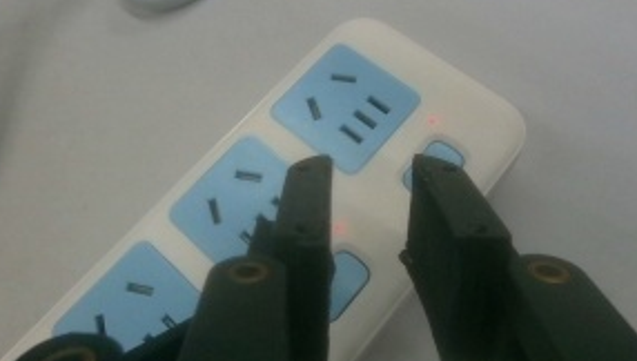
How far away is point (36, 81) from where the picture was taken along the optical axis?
19.5 centimetres

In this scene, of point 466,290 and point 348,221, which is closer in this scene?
point 466,290

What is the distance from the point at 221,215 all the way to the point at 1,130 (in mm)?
112

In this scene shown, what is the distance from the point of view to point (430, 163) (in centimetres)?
9.6

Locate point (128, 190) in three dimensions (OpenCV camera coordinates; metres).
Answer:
(-0.068, 0.003, 0.174)

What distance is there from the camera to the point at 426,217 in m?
0.087

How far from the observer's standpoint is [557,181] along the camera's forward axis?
0.161 metres

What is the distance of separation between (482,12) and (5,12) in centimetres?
20.2

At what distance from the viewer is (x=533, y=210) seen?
0.158m

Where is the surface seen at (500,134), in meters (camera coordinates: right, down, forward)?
(0.053, -0.013, 0.138)

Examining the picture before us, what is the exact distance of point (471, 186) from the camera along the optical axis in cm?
8.7

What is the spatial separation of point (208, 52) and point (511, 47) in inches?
4.64

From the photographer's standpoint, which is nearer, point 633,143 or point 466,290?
point 466,290

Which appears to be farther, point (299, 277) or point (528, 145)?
point (528, 145)

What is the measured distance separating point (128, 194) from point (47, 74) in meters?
0.067

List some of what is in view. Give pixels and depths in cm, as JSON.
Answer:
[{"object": "small switches", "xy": [348, 286], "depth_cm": 12.7}]

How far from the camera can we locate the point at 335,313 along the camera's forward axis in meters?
0.125

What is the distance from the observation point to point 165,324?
12.7 cm
